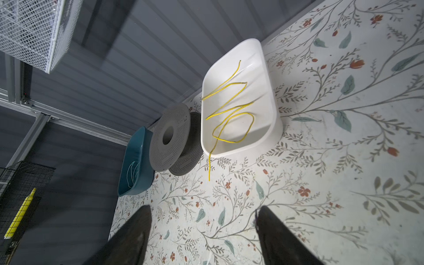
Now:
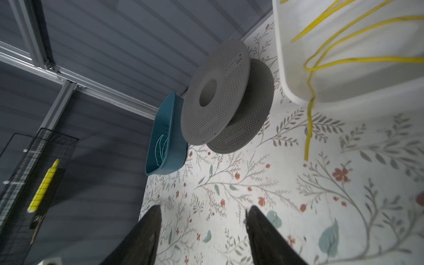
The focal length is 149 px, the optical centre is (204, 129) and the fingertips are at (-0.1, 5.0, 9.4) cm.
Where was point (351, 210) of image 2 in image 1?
[229, 201]
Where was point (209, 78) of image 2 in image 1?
[169, 125]
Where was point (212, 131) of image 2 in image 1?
[169, 162]
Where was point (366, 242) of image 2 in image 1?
[232, 214]
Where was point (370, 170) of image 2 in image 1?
[236, 182]
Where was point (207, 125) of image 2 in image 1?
[166, 158]
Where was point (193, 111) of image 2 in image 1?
[158, 147]
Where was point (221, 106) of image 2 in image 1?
[175, 146]
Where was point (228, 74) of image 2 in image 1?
[179, 127]
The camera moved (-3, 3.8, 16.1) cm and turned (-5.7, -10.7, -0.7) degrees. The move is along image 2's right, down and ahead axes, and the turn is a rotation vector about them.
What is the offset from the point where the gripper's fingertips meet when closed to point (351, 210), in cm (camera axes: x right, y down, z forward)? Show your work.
Match in image 1: (229, 201)
Lens distortion: small
Without the rotation = (229, 201) rotated by (5.7, 10.7, 0.7) degrees = (256, 187)
Shift in x = 256 - 351 = -95 px
Pixels from centre = 256 - 204 = 52 px
Depth = (focal length × move right - pixels from centre × move ahead) / shift = (149 × (-3) - 52 × 16.1) / (-95) = (-447 - 837.2) / (-95) = -1284.2 / (-95) = 13.5 cm
Right of the camera ≈ 13.4 cm
Down from the camera ≈ 6.9 cm
From the fingertips = (right, down, depth) - fingertips = (13.4, 6.9, 13.5) - (-0.1, 5.0, 9.4) = (13.5, 1.9, 4.1) cm
Between the fingers? no
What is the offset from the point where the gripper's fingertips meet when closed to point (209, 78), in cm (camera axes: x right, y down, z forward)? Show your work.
Match in image 1: (169, 125)
Lens distortion: small, but non-square pixels can throw off triangulation
Estimated depth ≈ 30.3 cm
Right of the camera ≈ 1.1 cm
Down from the camera ≈ -9.7 cm
From the fingertips = (right, down, depth) - fingertips = (1.1, -9.7, 30.3) - (-0.1, 5.0, 9.4) = (1.2, -14.7, 20.9) cm
Between the fingers? no
